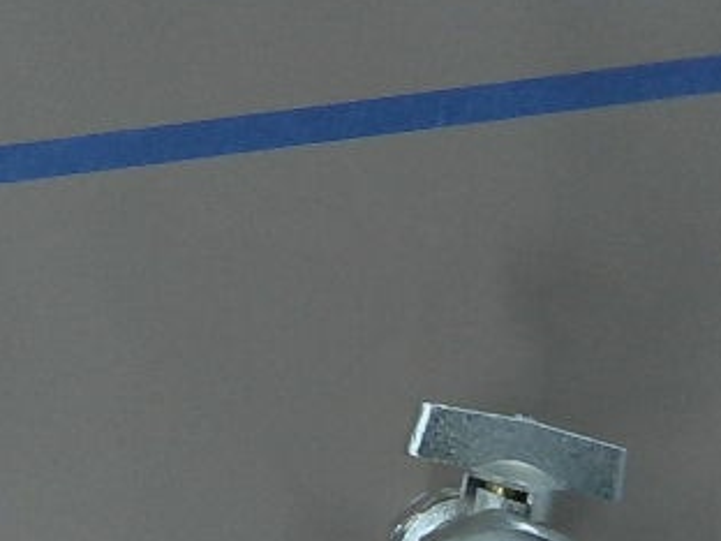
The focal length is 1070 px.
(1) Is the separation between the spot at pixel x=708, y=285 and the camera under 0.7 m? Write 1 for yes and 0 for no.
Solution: 1
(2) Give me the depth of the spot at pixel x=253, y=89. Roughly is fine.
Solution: Approximately 0.29 m
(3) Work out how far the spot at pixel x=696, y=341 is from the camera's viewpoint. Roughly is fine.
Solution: Approximately 0.29 m
